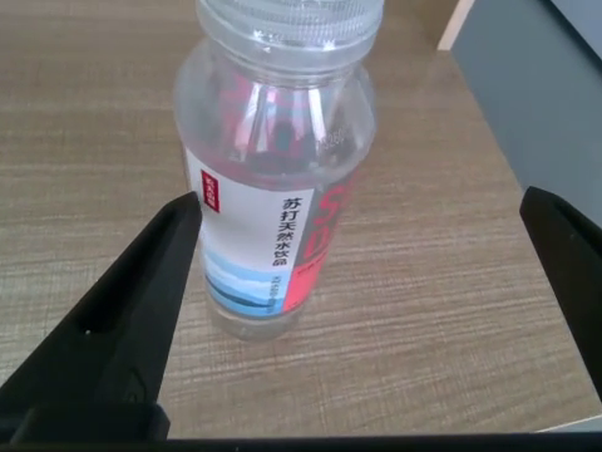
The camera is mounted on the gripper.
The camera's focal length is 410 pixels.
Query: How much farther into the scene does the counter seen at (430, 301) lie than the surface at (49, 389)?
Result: 184 millimetres
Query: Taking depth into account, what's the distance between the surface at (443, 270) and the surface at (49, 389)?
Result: 237 millimetres
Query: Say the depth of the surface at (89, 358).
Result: 70 millimetres
